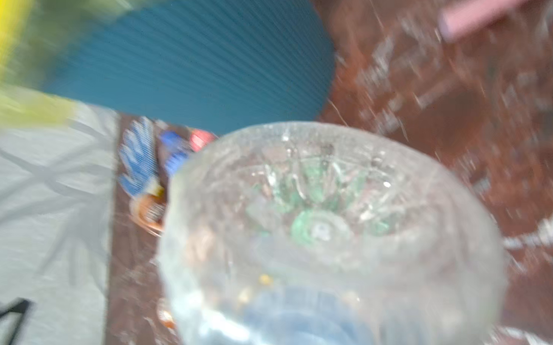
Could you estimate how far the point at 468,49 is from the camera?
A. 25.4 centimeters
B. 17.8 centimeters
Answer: A
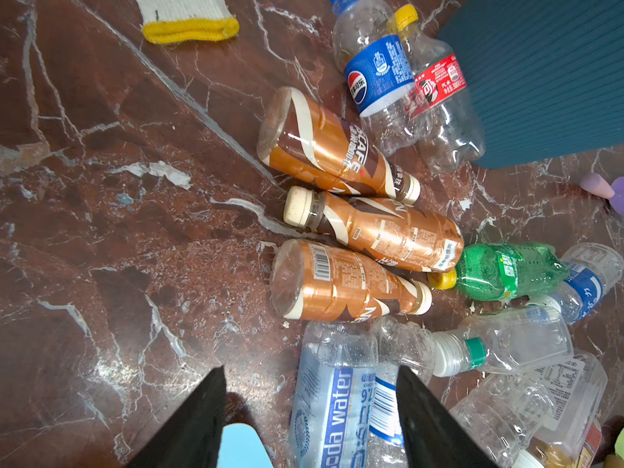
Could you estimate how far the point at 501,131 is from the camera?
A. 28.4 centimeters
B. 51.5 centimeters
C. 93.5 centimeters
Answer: A
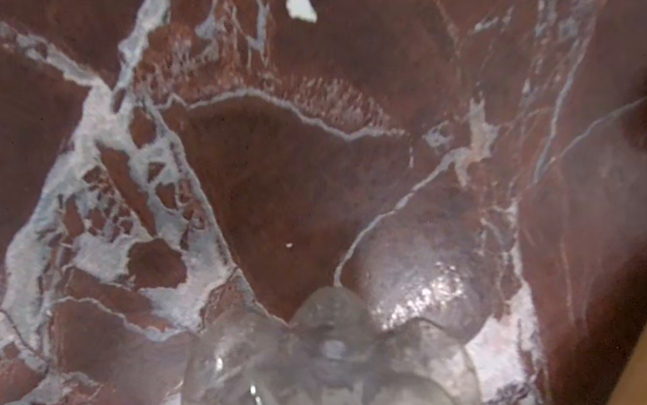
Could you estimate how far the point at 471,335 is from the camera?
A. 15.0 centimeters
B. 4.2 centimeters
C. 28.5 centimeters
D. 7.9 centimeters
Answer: A
